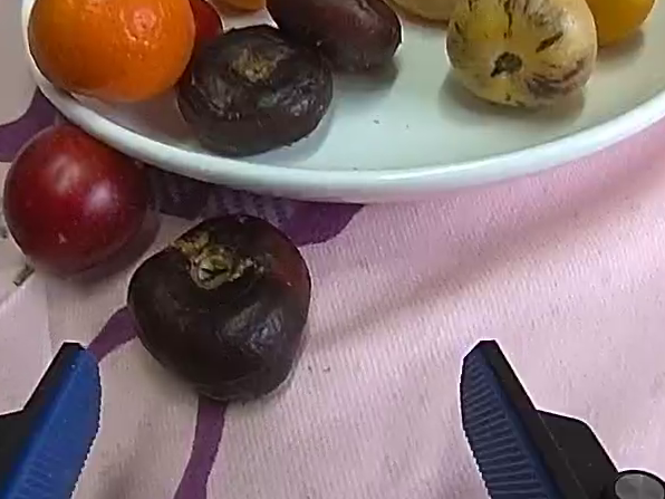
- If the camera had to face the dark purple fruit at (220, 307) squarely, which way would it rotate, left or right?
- left
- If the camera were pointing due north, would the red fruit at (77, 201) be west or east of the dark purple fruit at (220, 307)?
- west
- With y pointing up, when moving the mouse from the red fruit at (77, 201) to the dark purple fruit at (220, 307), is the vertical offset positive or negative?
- negative
